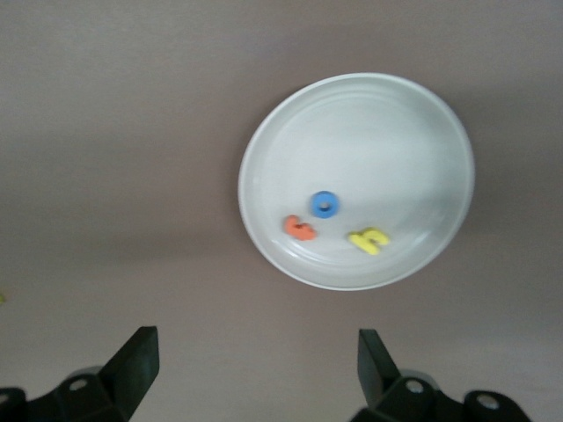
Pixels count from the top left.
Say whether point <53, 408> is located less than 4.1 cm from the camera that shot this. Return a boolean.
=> False
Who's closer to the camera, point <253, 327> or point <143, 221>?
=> Point <143, 221> is closer to the camera.
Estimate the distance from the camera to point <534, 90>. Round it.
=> 28 cm, roughly.
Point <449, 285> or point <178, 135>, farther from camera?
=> That would be point <449, 285>.
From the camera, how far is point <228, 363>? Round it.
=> The depth is 41 cm.
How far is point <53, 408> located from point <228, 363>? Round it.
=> That's roughly 34 cm.
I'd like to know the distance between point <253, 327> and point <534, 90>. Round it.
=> Roughly 35 cm.
